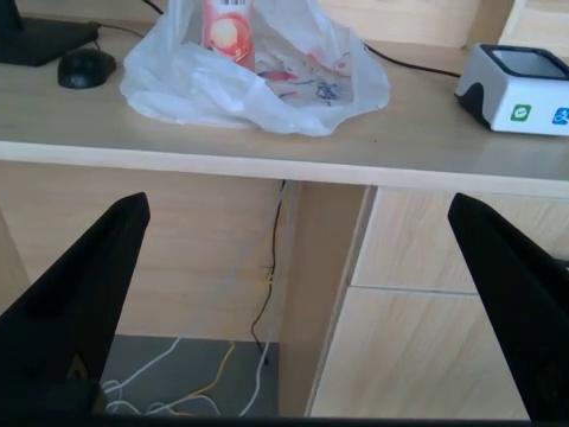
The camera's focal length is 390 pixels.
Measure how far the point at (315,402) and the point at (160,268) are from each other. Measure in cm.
65.4 centimeters
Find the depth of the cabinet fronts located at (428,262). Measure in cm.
42.1 centimeters
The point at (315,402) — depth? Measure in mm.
586 millimeters
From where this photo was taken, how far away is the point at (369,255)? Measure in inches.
16.3 inches
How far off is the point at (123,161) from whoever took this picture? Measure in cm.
34.3 centimeters
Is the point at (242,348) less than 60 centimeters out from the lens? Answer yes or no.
no
